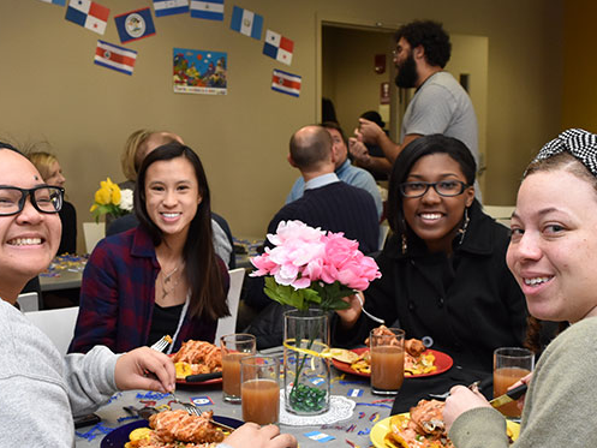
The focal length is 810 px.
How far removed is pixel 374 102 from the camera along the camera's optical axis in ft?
29.0

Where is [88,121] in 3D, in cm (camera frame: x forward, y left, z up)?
(532, 140, 68)

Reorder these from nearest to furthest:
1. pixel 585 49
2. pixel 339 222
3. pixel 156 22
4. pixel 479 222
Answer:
pixel 479 222
pixel 339 222
pixel 156 22
pixel 585 49

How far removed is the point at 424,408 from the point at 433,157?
992 millimetres

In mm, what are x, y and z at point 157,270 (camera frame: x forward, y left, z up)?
(2529, 444, -148)

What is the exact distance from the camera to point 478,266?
7.64 ft

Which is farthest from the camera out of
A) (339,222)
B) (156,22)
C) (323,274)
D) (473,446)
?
(156,22)

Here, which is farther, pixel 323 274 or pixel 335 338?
pixel 335 338

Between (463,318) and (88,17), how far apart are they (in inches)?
151

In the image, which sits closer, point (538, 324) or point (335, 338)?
point (538, 324)

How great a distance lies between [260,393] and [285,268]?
259 mm

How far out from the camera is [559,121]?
9.32m

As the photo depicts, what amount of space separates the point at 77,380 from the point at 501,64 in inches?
292

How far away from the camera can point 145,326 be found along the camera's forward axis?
2.46m

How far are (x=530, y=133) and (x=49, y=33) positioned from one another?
18.3ft

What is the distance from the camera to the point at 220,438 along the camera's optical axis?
152cm

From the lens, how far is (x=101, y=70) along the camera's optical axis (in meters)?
5.37

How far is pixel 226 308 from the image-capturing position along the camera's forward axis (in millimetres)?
2575

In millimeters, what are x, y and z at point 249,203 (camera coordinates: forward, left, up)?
(6352, 388, 159)

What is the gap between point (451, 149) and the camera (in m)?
2.40

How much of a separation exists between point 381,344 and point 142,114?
4.02m

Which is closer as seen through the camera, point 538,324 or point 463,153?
point 538,324

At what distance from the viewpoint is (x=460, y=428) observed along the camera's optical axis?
1.37m
